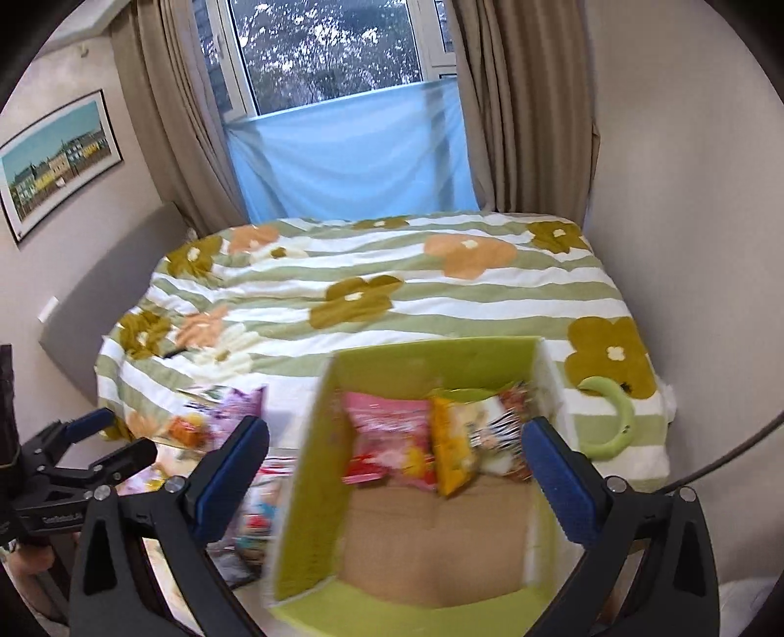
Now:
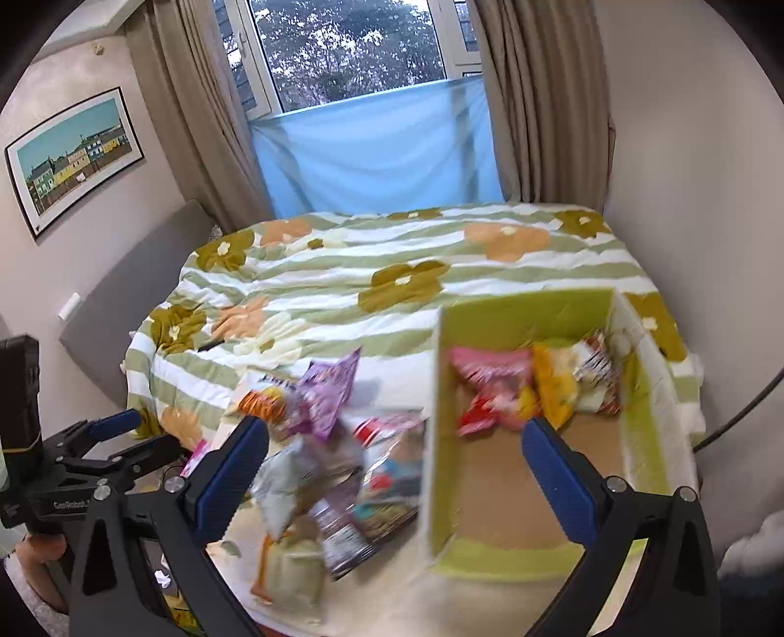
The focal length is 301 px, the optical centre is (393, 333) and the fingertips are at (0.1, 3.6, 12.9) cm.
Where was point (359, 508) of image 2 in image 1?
[243, 540]
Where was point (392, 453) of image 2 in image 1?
[268, 497]
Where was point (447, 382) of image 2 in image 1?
[339, 429]
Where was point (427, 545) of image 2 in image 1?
[271, 590]
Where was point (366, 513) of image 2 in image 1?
[249, 545]
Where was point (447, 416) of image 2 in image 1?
[333, 463]
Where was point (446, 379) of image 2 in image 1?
[337, 426]
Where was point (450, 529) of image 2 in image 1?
[327, 571]
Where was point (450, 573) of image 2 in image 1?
[288, 617]
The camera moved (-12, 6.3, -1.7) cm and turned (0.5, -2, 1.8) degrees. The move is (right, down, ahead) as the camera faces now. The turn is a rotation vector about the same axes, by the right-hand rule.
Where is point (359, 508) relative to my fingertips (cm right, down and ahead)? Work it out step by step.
Same point in image 1: (243, 540)
Lens distortion: too large to triangulate
Estimated depth ≈ 26.9 cm
Right of the camera ≈ -3.5 cm
Down from the camera ≈ 18.0 cm
From the fingertips = (right, down, depth) - fingertips = (-3.5, 18.0, 26.9) - (0.1, 3.6, 12.9) = (-3.6, 14.4, 14.0) cm
Between the fingers? no
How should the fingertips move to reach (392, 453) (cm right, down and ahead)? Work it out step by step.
Same point in image 1: (268, 497)
Lens distortion: too large to triangulate
Estimated depth ≈ 29.1 cm
Right of the camera ≈ -0.1 cm
Down from the camera ≈ 12.2 cm
From the fingertips = (right, down, depth) - fingertips = (-0.1, 12.2, 29.1) - (0.1, 3.6, 12.9) = (-0.2, 8.6, 16.2) cm
Between the fingers? no
